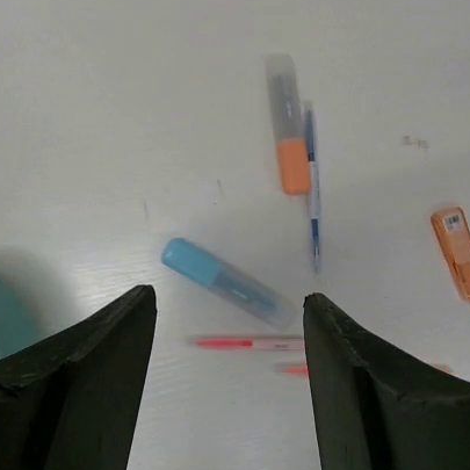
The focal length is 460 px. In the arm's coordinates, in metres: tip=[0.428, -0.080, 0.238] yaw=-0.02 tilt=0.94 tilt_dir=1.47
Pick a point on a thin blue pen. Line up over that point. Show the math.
Thin blue pen: pixel (312, 199)
Where the gripper would land: (210, 282)
Gap right in the image ≈ 0.086 m
Gap up in the image ≈ 0.070 m
Image right, in the arm's axes = (cos(yaw), sin(yaw)) = (cos(-0.02), sin(-0.02)) = (1.000, -0.020)
Image up, in the arm's axes = (-sin(yaw), cos(yaw)) = (0.020, 1.000)
Move = gap right × image right + gap up × image up = 0.086 × (1.000, -0.020) + 0.070 × (0.020, 1.000) = (0.087, 0.068) m
Target = tip + move = (0.428, -0.080) + (0.087, 0.068) = (0.515, -0.012) m
Distance to move = √(0.087² + 0.068²) = 0.110 m
Already lined up (within 0.02 m)? 0.110 ≥ 0.02, so no
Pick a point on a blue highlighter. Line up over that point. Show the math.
Blue highlighter: pixel (183, 257)
Where the gripper would land: (210, 282)
Gap right in the image ≈ -0.020 m
Gap up in the image ≈ 0.020 m
Image right, in the arm's axes = (cos(yaw), sin(yaw)) = (cos(-0.02), sin(-0.02)) = (1.000, -0.020)
Image up, in the arm's axes = (-sin(yaw), cos(yaw)) = (0.020, 1.000)
Move = gap right × image right + gap up × image up = -0.020 × (1.000, -0.020) + 0.020 × (0.020, 1.000) = (-0.020, 0.020) m
Target = tip + move = (0.428, -0.080) + (-0.020, 0.020) = (0.408, -0.060) m
Distance to move = √((-0.020)² + 0.020²) = 0.028 m
Already lined up (within 0.02 m)? 0.028 ≥ 0.02, so no
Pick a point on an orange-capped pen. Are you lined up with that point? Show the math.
Orange-capped pen: pixel (280, 65)
Where the gripper would land: (210, 282)
Gap right in the image ≈ 0.058 m
Gap up in the image ≈ 0.185 m
Image right, in the arm's axes = (cos(yaw), sin(yaw)) = (cos(-0.02), sin(-0.02)) = (1.000, -0.020)
Image up, in the arm's axes = (-sin(yaw), cos(yaw)) = (0.020, 1.000)
Move = gap right × image right + gap up × image up = 0.058 × (1.000, -0.020) + 0.185 × (0.020, 1.000) = (0.062, 0.184) m
Target = tip + move = (0.428, -0.080) + (0.062, 0.184) = (0.490, 0.104) m
Distance to move = √(0.062² + 0.184²) = 0.194 m
Lined up (within 0.02 m)? 0.194 ≥ 0.02, so no
